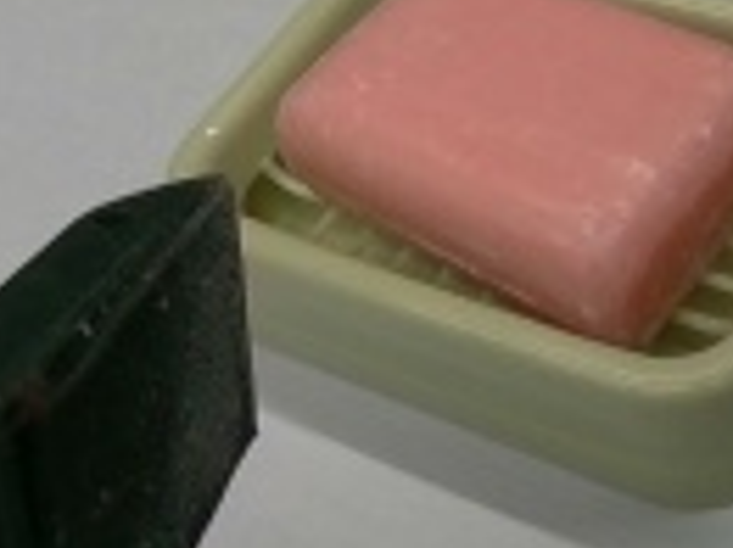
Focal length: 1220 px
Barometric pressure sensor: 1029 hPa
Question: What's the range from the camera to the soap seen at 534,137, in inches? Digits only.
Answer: 7.6

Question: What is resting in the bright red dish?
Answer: The dish is pale green, not red; it holds soap.

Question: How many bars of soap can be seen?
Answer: There is one bar of soap.

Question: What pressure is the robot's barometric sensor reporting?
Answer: The barometric sensor is reporting 1029 hPa.

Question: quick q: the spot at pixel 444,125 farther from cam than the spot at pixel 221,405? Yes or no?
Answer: yes

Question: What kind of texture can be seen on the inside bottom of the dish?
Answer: The inside bottom of the dish has raised ridges.

